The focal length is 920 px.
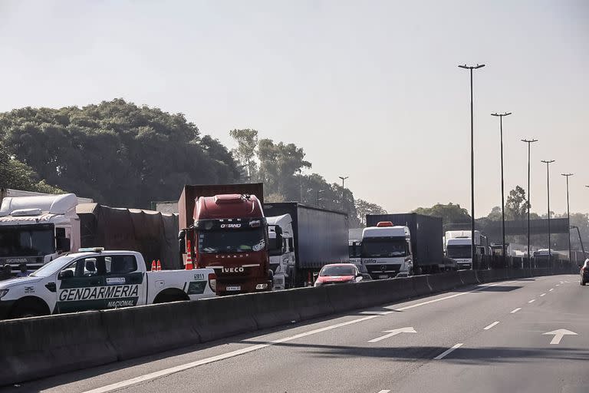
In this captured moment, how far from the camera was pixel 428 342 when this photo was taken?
1719 cm

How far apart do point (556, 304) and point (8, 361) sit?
862 inches

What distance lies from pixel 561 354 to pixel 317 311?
34.8 feet

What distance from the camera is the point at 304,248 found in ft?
131

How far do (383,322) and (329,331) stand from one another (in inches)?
113

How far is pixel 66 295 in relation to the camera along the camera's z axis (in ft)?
62.8

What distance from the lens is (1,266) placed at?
84.8ft

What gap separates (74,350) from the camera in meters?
13.5

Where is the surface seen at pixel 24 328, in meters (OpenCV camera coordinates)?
(-3.62, 1.77, 12.38)

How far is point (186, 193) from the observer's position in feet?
104

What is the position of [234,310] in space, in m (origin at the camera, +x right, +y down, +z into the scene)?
(-1.28, 2.41, 19.56)

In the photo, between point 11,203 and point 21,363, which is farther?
point 11,203

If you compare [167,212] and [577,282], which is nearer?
[167,212]

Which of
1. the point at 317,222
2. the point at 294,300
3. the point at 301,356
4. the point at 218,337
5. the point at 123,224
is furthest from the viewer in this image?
the point at 317,222

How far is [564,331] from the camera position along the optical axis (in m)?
19.4

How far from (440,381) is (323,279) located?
2312 centimetres

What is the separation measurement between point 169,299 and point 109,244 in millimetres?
10299

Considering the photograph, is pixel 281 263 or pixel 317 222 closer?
pixel 281 263

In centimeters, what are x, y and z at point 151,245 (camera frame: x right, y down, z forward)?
(-547, 186, 3531)

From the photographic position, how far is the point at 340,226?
48312 mm

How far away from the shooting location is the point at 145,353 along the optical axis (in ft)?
50.3

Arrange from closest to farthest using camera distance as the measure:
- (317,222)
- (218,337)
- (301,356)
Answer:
(301,356) < (218,337) < (317,222)

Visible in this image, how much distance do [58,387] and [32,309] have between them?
7173mm
